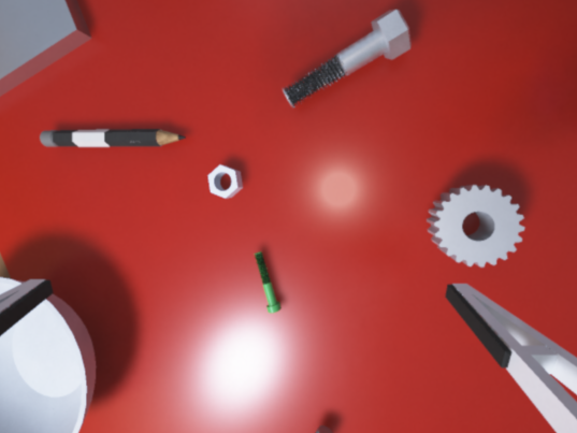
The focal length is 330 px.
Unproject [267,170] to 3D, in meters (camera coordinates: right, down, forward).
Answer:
(-0.012, -0.026, 0.183)

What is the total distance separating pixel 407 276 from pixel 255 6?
168mm

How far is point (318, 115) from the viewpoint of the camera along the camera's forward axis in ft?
0.57

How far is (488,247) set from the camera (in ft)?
0.47

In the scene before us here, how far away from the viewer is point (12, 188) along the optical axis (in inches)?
8.78

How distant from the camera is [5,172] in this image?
0.22 meters

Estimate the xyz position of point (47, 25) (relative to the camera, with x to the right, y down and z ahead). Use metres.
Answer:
(-0.152, -0.121, 0.204)

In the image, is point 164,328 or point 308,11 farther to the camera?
point 164,328

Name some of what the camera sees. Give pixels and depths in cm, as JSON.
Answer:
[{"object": "nut", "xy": [217, 177], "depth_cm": 18.5}, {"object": "pencil", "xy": [107, 138], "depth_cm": 19.3}, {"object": "bolt", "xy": [267, 285], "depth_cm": 18.1}, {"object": "gear", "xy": [490, 228], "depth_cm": 14.7}, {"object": "tray", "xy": [9, 18], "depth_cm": 21.0}, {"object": "bowl", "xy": [23, 381], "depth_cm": 22.7}]

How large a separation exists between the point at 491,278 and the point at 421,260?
0.03m

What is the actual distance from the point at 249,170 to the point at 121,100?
0.306 ft

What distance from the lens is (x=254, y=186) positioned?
185 millimetres

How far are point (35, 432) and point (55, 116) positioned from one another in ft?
0.65

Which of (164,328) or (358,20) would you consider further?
(164,328)

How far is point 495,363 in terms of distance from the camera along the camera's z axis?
16.4 centimetres

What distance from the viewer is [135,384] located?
0.21 meters

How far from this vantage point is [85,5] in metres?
0.20
